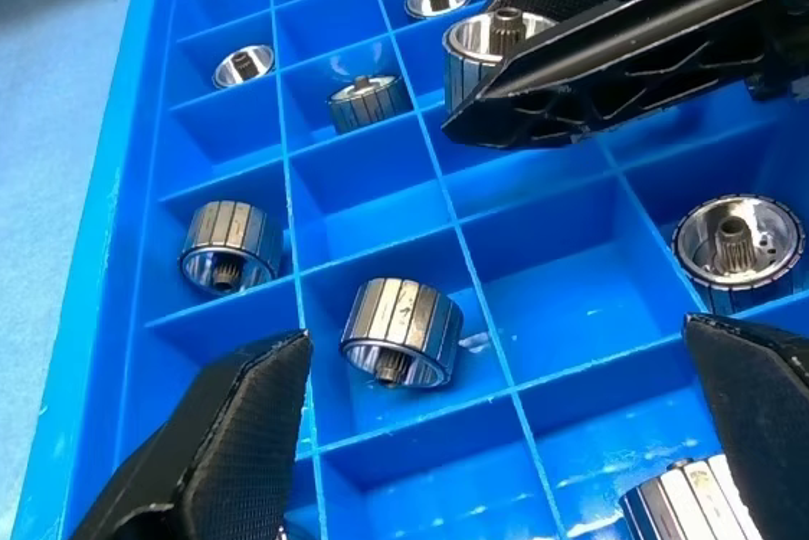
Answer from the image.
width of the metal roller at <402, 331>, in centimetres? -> Looks like 3.2 centimetres.
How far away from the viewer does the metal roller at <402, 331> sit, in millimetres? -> It's roughly 156 millimetres from the lens.
